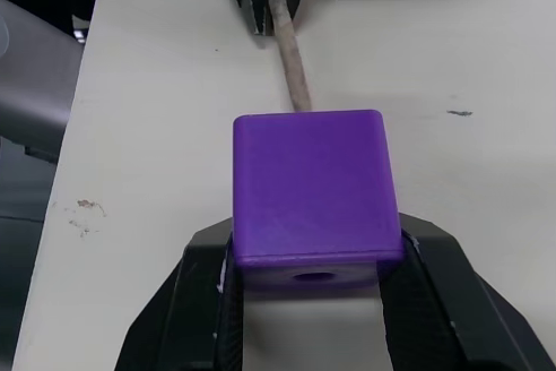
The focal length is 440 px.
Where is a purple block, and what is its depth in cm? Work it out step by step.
Position in the image: (313, 188)
Opposite edges: (233, 206), (395, 198)
Span in pixels = √((395 - 233)² + (206 - 198)²) = 162 px
Actual span ≈ 2.8 cm
Depth = focal length × actual span / span in pixels = 440 × 2.8 / 162 = 7.6 cm
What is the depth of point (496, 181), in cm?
10.6
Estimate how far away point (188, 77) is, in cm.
12.1
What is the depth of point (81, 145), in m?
0.113
